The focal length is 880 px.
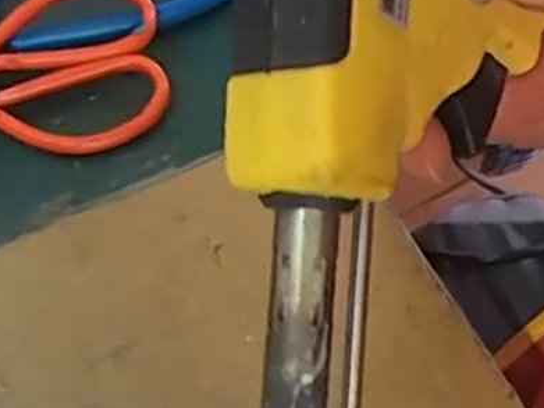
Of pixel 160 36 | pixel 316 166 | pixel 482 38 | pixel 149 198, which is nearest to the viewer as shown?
pixel 316 166

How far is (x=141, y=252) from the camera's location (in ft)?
1.041

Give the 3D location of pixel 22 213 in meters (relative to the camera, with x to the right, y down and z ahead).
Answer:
(-0.096, 0.004, 0.338)

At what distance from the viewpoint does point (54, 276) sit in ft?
1.041

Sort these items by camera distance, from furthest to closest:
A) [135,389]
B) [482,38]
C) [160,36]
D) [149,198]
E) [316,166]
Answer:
[160,36], [149,198], [135,389], [482,38], [316,166]

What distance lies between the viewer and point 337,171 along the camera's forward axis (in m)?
0.159

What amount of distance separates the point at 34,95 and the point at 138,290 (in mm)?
104

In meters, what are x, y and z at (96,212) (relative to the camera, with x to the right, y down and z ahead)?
(-0.066, 0.003, 0.331)

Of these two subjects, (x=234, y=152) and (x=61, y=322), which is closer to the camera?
(x=234, y=152)

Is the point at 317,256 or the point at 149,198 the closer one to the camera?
the point at 317,256

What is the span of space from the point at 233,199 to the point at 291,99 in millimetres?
166

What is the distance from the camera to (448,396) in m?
0.271

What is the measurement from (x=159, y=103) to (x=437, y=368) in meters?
0.156

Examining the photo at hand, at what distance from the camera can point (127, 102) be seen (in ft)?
1.179

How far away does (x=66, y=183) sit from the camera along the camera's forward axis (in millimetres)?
342

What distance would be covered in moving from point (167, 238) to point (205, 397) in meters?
0.064

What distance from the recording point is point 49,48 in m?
0.376

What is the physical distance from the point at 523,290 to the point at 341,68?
0.937ft

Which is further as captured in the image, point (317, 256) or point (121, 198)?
point (121, 198)

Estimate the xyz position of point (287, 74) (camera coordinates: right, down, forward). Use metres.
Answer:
(0.003, -0.023, 0.161)

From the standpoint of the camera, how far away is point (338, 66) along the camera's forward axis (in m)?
0.158

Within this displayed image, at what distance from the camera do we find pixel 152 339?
297mm

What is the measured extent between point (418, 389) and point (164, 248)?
0.104m
